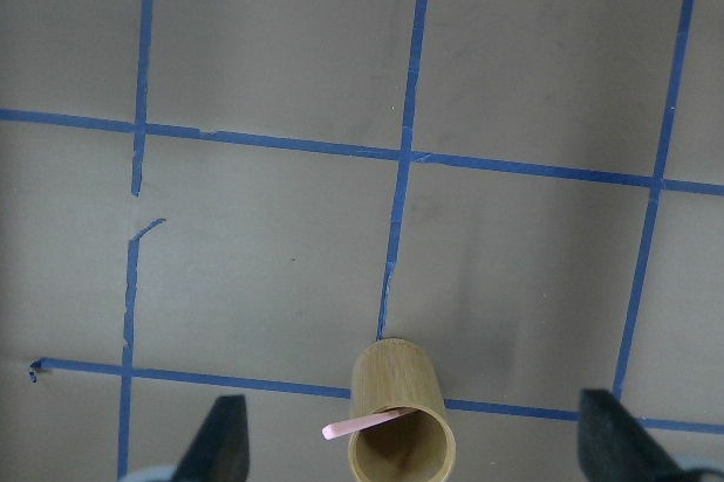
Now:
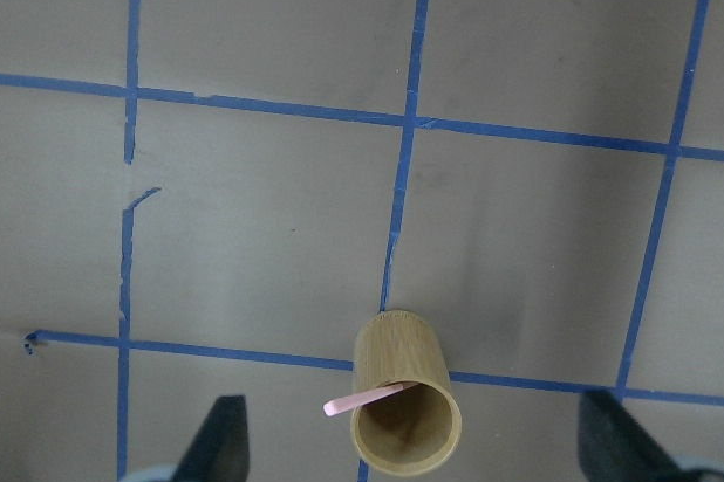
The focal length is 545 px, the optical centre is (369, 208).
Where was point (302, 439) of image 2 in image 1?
[300, 467]
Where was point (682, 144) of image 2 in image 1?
[665, 177]
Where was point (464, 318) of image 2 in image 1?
[459, 346]
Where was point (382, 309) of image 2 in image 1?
[379, 337]
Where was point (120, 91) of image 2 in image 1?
[129, 127]
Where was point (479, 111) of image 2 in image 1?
[471, 146]
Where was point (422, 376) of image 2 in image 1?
[417, 402]
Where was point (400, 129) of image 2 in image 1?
[396, 163]
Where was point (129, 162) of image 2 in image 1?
[136, 194]
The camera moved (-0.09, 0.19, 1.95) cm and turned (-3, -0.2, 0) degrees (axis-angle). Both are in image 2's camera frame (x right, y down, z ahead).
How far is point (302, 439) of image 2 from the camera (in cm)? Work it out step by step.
In image 1: (300, 467)
Lens distortion: small
Without the rotation = (300, 467) rotated by (3, 0.2, 0) degrees = (303, 433)
Parallax in y = 433 - 439 = -6 px, too small to triangulate
Depth ≈ 54.4 cm
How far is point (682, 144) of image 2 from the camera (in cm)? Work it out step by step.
In image 1: (665, 177)
Lens distortion: small
Without the rotation = (665, 177) rotated by (3, 0.2, 0) degrees = (669, 148)
Parallax in x = 669 - 682 = -13 px
Pixels from centre = 669 - 369 = 300 px
Depth = (focal length · move right - pixels from centre · move ahead) / parallax = (545 · (-0.09) - 300 · 1.95) / (-13) = (-49.05 - 585) / (-13) = -634.05 / (-13) = 48.8 cm
